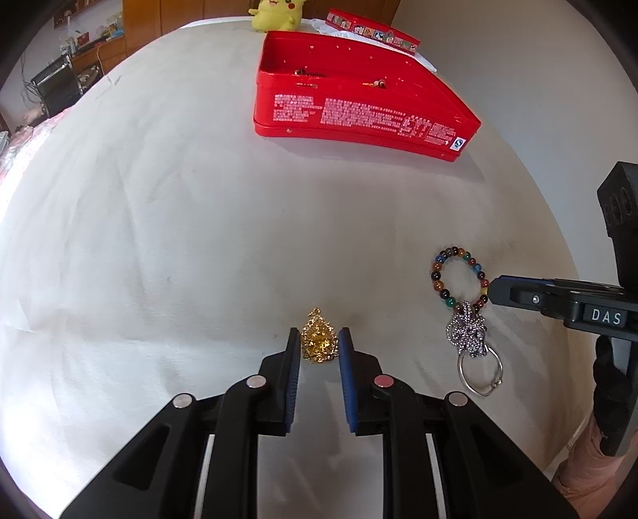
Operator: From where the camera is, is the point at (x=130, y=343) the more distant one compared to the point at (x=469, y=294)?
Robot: No.
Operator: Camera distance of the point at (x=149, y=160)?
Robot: The estimated depth of the point at (x=149, y=160) from the camera is 17.0 cm.
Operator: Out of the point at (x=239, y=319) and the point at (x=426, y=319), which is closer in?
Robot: Of the point at (x=239, y=319) and the point at (x=426, y=319), the one in front from the camera's view is the point at (x=239, y=319).
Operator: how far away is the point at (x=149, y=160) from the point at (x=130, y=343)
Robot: Between the point at (x=130, y=343) and the point at (x=149, y=160), the distance is 16.3 cm.
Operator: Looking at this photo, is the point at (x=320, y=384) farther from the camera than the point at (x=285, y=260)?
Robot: No.
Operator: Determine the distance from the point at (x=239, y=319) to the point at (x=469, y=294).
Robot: The Euclidean distance from the point at (x=239, y=319) to the point at (x=469, y=294) measures 17.9 cm.
